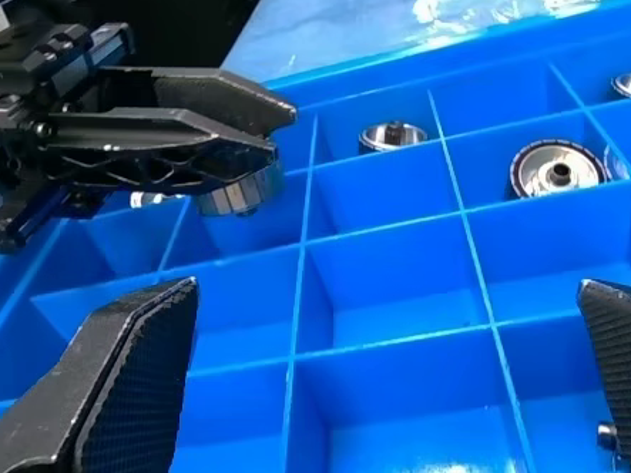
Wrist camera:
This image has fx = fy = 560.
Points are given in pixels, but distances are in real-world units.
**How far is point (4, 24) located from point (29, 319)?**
~106 mm

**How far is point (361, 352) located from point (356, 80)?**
~146 mm

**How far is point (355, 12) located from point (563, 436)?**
~454 mm

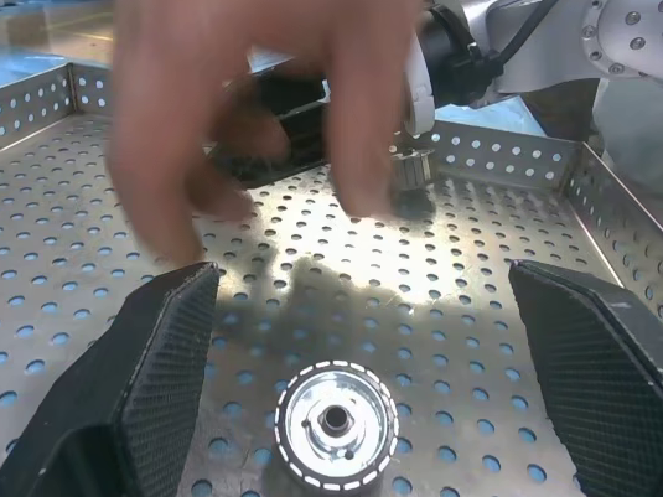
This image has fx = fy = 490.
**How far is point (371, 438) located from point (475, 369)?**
~67 mm

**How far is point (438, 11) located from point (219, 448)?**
~212 mm

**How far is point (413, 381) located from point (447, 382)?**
~14 mm

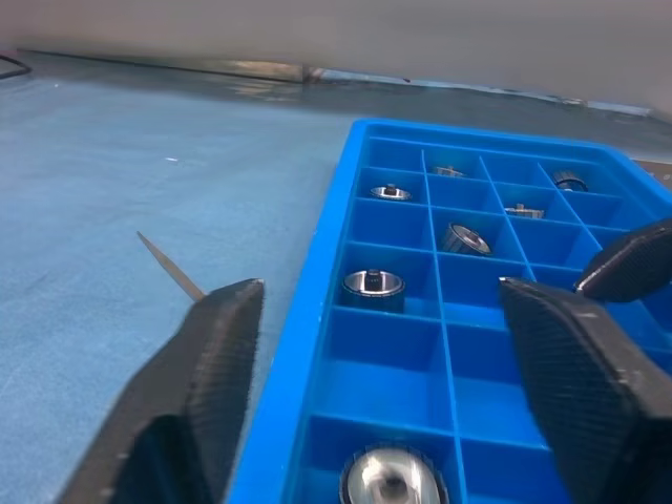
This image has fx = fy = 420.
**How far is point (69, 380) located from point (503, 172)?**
~348 mm

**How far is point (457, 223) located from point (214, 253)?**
~168 mm

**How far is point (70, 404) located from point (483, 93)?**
~747 mm

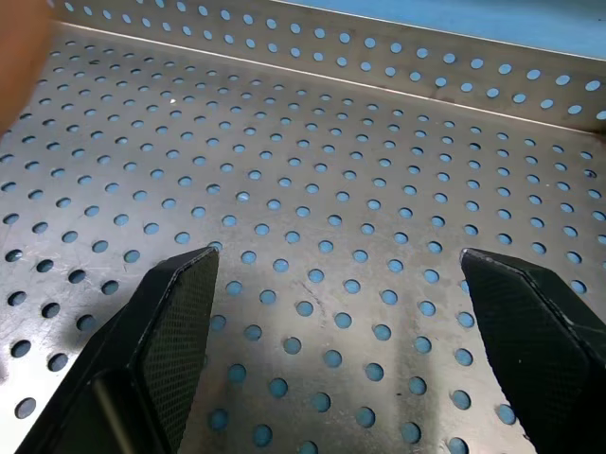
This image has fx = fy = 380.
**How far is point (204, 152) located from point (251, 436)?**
~130 mm

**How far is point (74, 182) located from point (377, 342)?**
~154 mm

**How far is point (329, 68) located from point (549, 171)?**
~135 mm

